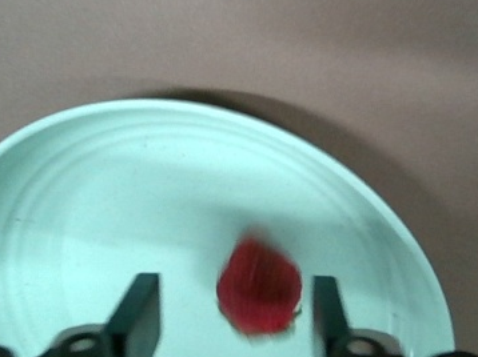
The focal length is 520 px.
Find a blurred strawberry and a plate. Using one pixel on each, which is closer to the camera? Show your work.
Blurred strawberry: at (261, 288), depth ≈ 15.9 cm
Plate: at (63, 201), depth ≈ 20.2 cm
Comparison: 15.9 < 20.2
Closer: blurred strawberry
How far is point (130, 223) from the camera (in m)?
0.203
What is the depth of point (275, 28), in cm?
17.2
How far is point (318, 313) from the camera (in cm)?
13.9
